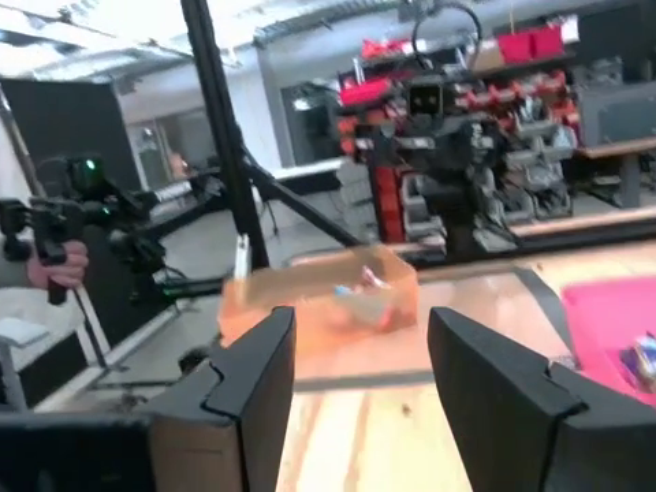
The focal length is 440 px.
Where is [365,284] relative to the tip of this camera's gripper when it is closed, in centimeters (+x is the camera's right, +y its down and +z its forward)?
(4.8, 4.1, 56.7)

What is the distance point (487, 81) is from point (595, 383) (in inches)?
92.48

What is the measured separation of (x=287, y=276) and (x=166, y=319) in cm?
286.8

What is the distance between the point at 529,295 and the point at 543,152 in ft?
5.848

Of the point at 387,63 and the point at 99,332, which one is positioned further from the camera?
the point at 387,63

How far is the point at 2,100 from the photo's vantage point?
2.214 metres

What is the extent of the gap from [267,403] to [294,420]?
0.377 metres

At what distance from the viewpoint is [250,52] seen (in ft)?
15.645

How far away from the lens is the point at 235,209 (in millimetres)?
771

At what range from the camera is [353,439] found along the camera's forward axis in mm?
380

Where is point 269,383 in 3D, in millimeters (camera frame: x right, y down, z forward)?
(-10, 23, 74)

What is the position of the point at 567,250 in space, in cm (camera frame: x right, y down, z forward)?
(37.4, 0.8, 69.4)

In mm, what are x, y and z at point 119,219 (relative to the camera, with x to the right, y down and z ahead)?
(-359, -46, 752)

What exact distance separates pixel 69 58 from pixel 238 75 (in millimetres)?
1657

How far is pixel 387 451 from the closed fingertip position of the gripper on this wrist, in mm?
292

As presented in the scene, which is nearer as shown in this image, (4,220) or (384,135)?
(384,135)

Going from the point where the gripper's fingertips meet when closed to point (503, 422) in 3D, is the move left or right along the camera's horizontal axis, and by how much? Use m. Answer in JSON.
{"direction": "right", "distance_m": 0.020}

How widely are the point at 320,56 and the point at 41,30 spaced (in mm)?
2619

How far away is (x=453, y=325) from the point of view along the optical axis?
9.2 centimetres

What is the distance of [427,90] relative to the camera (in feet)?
1.868

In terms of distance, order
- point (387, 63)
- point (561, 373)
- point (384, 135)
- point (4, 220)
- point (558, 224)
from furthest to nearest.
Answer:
point (387, 63) → point (558, 224) → point (4, 220) → point (384, 135) → point (561, 373)

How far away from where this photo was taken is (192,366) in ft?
1.883

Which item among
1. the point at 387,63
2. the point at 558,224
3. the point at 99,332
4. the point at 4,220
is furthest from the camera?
the point at 387,63

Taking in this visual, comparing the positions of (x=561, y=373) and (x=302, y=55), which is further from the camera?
(x=302, y=55)

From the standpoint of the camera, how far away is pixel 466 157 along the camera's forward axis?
21.38 inches

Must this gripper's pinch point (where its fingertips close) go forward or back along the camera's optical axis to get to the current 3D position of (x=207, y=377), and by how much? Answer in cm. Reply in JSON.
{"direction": "back", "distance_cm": 4.2}

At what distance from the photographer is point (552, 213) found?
223.9cm
